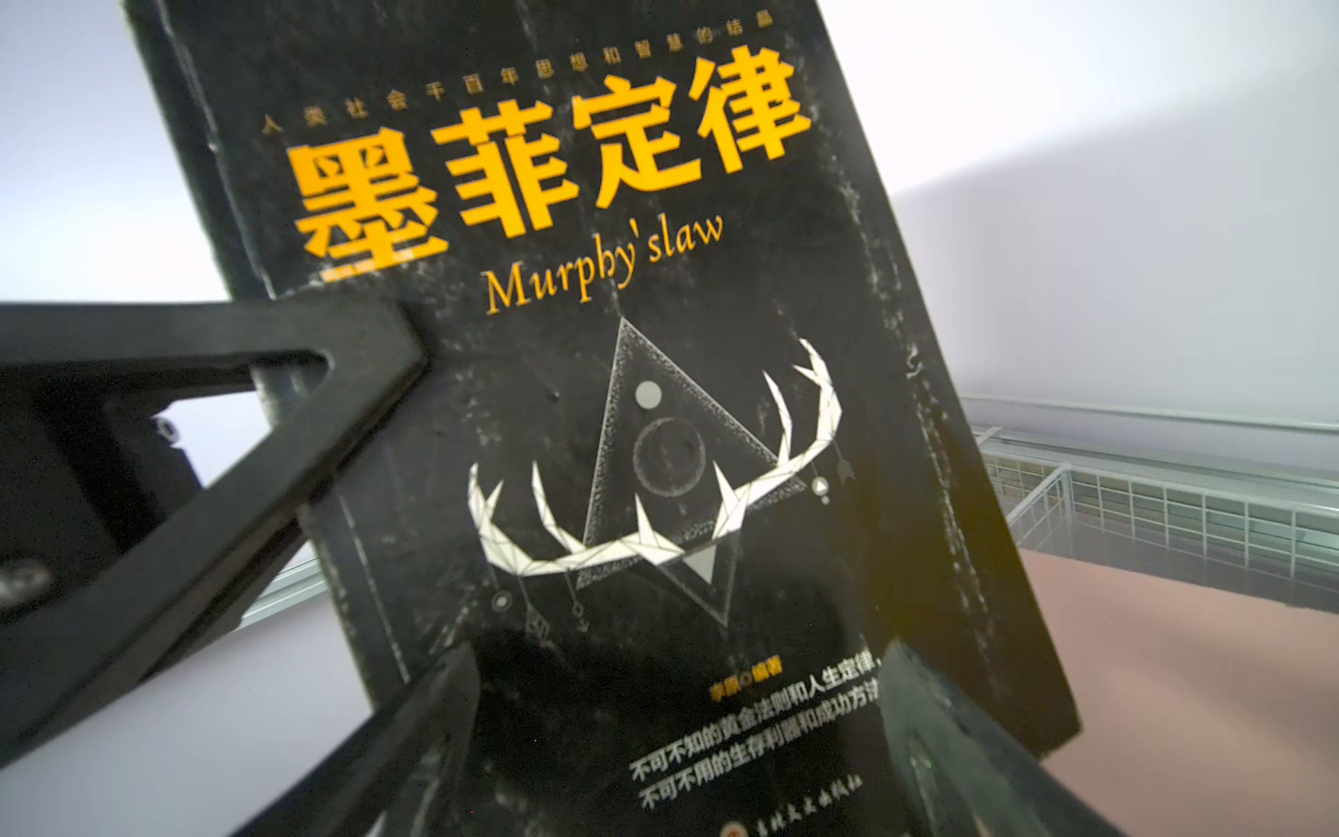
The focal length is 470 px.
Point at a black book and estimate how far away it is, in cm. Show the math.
Pixel: (667, 492)
Endpoints: (332, 484), (911, 270)
Size in pixels = √((911 − 332)² + (484 − 270)²) = 617 px
Real size ≈ 14.2 cm
Depth = focal length × real size ÷ size in pixels = 470 × 14.2 ÷ 617 = 10.8 cm
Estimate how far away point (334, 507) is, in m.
0.094
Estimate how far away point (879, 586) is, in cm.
11.5
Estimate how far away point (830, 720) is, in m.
0.109
